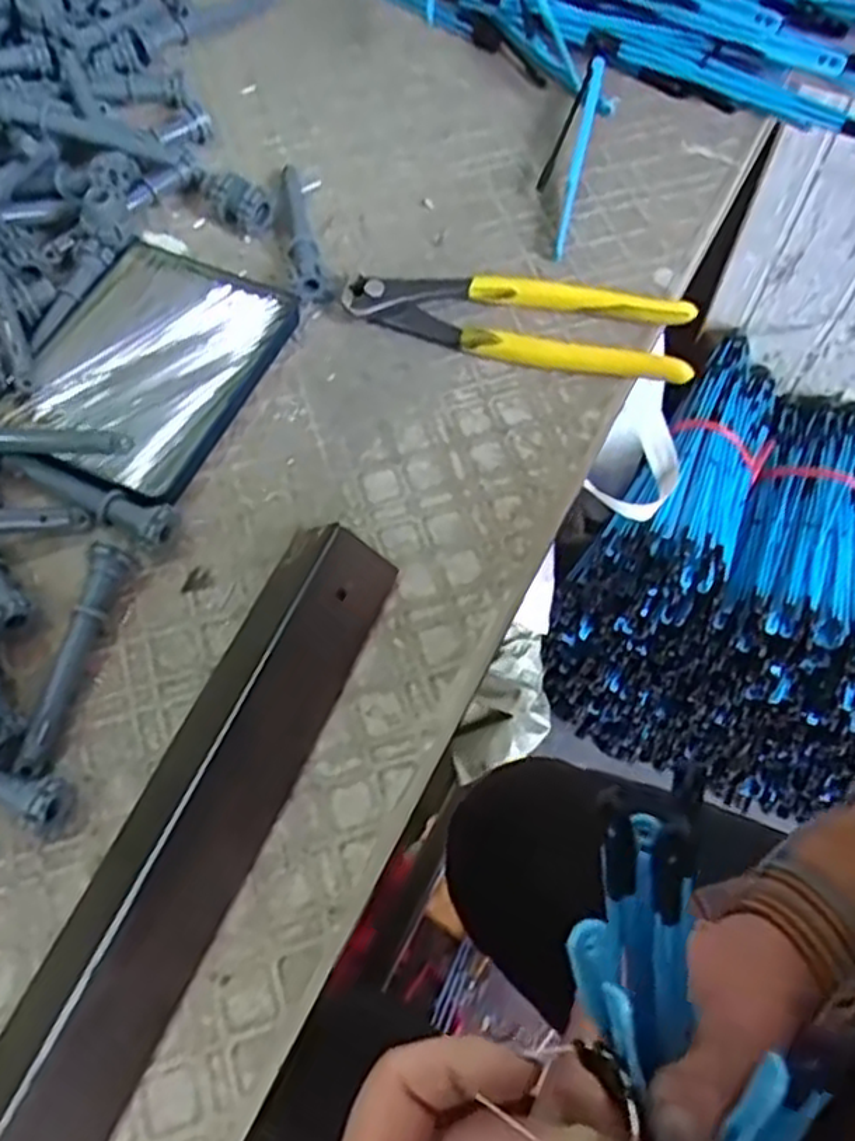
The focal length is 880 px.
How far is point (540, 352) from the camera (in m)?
0.41
